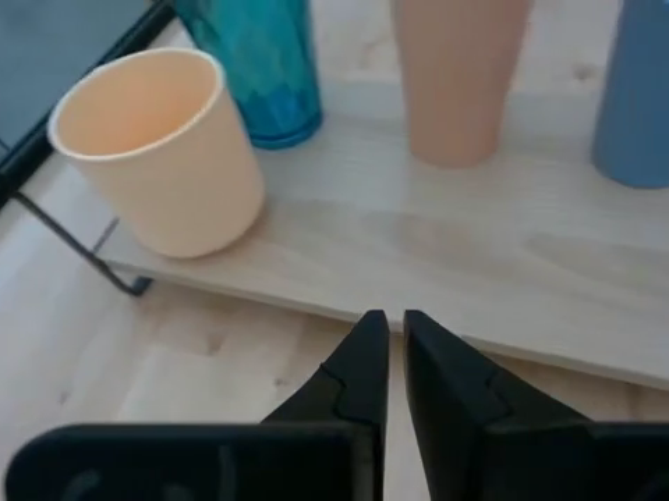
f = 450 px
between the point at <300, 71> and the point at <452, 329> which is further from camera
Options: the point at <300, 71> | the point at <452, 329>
the point at <300, 71>
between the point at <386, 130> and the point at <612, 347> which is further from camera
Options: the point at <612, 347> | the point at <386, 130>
the point at <386, 130>
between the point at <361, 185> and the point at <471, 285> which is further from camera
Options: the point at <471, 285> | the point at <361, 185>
the point at <361, 185>
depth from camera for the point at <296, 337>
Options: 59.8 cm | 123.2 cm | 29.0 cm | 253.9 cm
29.0 cm
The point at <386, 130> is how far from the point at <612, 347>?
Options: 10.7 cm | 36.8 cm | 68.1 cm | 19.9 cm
19.9 cm
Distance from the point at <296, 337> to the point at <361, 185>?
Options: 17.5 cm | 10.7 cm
10.7 cm
